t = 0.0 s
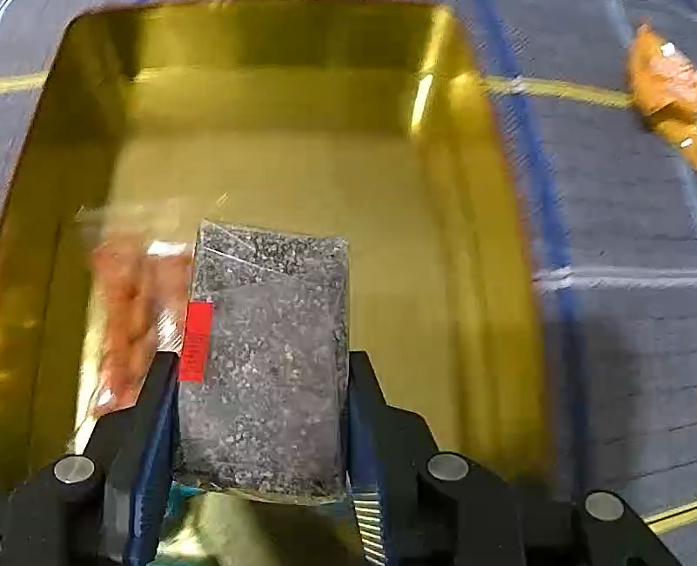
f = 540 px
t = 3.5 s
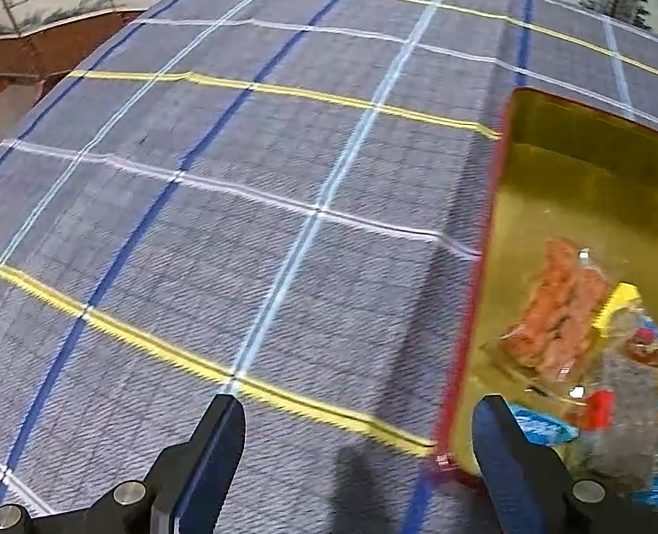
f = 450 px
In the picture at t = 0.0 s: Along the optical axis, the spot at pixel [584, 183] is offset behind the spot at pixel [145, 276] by 6.1 cm.
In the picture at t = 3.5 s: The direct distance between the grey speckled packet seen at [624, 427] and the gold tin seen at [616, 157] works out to 19.4 cm.
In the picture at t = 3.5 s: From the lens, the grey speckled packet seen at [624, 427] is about 15.5 cm away.
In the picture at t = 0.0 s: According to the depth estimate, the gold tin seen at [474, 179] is 21.6 cm from the camera.
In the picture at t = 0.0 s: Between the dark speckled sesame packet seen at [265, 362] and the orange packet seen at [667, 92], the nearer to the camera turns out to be the dark speckled sesame packet.
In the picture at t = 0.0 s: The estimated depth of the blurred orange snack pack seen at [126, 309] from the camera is 17.6 cm.
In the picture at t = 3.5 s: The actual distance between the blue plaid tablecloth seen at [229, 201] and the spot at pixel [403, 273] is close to 11.7 cm.
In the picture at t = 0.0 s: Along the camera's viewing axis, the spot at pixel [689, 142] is 25.5 cm out.
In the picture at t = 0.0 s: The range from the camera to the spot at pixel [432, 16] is 21.4 cm.
